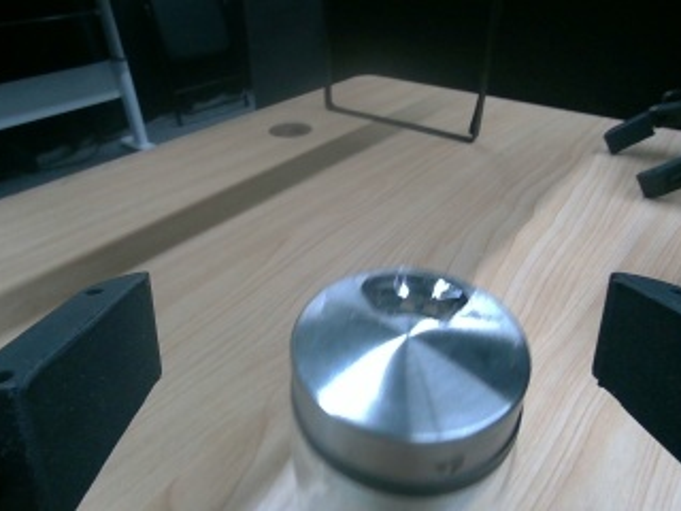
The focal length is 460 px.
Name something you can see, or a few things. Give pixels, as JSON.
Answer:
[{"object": "shiny metal lid", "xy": [413, 354]}]

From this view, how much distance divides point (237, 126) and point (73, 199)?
0.703ft

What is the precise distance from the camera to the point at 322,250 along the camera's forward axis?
12.90 inches

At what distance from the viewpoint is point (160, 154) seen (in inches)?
18.90

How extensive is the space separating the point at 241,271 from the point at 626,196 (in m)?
0.322

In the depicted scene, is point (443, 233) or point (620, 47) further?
point (620, 47)

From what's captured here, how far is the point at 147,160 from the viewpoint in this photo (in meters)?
0.470

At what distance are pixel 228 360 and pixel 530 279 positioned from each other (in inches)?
7.58

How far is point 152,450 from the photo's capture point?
7.89 inches

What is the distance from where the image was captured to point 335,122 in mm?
560

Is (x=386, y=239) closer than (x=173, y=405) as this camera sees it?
No

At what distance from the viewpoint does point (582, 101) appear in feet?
2.362

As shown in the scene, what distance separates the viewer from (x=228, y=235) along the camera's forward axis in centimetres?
34.6

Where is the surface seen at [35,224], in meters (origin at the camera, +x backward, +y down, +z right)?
(-0.361, -0.025, -0.242)

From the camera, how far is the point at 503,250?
32.4 centimetres

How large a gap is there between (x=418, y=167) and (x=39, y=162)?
2147 millimetres

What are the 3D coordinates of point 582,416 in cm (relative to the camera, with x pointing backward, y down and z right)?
(-21.2, 7.4, 11.1)

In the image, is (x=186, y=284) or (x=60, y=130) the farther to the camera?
(x=60, y=130)
